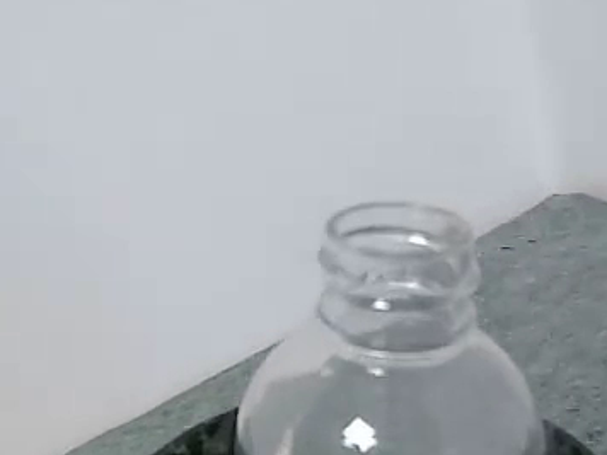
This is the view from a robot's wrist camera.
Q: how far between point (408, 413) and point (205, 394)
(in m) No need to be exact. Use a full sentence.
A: Measured in 3D, the distance from point (408, 413) to point (205, 394) is 0.41 metres.
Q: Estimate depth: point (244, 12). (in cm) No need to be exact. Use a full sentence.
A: From where the picture was taken, point (244, 12) is about 48 centimetres away.
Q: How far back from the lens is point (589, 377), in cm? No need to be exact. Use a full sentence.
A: Point (589, 377) has a depth from the camera of 39 centimetres.
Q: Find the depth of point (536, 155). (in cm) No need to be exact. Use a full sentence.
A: The estimated depth of point (536, 155) from the camera is 61 centimetres.
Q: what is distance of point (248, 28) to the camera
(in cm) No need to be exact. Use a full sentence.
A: In this image, the depth of point (248, 28) is roughly 48 centimetres.
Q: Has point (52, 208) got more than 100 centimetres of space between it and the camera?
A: Nope
